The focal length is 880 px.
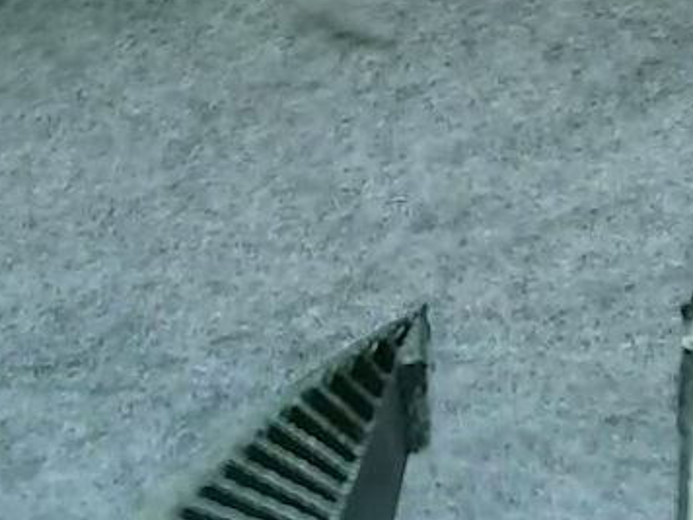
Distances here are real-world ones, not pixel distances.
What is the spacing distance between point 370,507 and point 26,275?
181 mm

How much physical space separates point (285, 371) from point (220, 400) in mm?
17

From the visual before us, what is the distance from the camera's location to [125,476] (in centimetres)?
22.2

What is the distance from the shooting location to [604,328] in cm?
20.2

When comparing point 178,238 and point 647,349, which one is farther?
point 178,238

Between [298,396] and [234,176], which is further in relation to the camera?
[234,176]

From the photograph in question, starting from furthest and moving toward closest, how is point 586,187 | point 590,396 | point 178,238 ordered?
point 178,238 > point 586,187 > point 590,396

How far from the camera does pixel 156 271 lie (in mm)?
250

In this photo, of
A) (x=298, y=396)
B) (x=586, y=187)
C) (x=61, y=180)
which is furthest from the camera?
(x=61, y=180)

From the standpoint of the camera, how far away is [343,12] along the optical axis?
280 mm

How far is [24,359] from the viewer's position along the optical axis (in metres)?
0.248

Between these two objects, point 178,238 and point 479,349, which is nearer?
point 479,349

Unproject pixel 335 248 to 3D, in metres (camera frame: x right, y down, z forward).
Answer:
(-0.003, -0.003, 0.236)

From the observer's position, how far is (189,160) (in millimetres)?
268

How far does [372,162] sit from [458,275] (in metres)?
0.046

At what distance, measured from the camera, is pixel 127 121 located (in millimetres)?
283

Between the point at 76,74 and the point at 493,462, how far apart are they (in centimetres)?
19.2

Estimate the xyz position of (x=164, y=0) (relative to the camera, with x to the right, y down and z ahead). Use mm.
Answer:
(-62, -89, 307)

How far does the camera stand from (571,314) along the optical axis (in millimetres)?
206

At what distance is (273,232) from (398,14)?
8.3cm

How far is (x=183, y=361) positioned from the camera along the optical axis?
23.3 centimetres

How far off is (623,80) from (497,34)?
4.3cm

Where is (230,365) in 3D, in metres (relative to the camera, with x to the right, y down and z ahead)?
(-0.029, 0.026, 0.228)
